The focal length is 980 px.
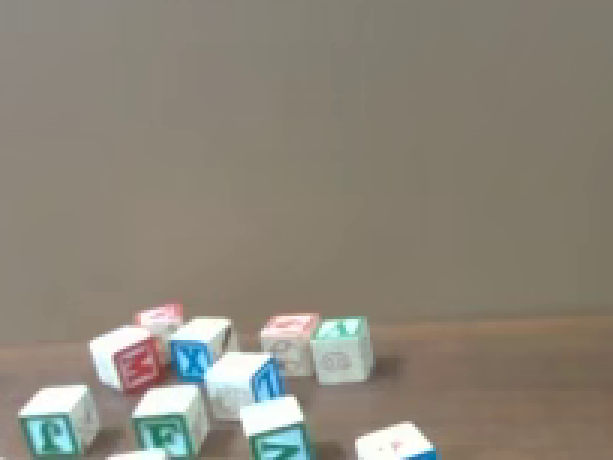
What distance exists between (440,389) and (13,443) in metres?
0.259

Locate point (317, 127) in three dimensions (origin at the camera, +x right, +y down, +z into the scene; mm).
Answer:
(9, -63, 639)

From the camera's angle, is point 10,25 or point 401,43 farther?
point 10,25

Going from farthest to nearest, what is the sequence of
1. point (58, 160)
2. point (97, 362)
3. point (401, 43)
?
point (58, 160) > point (97, 362) > point (401, 43)

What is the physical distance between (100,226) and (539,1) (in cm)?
33.7

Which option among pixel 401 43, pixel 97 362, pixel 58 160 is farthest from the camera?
pixel 58 160

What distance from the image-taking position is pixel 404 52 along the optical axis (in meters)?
0.605

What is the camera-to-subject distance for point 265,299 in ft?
2.278

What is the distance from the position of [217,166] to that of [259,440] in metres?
0.231

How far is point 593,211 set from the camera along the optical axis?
60.3 cm

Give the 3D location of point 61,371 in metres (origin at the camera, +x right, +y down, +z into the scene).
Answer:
(-0.166, 0.099, 0.697)

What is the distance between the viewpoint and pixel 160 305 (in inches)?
28.40

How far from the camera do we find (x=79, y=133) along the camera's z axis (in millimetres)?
690

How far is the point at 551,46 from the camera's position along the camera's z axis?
578 millimetres

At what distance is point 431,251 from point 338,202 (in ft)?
0.226

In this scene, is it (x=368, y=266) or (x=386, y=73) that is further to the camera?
(x=368, y=266)

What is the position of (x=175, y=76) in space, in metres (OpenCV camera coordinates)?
(-0.079, -0.095, 0.655)

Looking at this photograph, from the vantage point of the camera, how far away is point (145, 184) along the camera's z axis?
2.263 feet

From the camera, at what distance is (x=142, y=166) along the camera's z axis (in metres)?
0.686

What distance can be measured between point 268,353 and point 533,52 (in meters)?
0.236

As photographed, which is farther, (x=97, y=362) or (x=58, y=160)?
(x=58, y=160)

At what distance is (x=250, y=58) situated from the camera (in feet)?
2.086

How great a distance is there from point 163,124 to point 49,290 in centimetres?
16.3
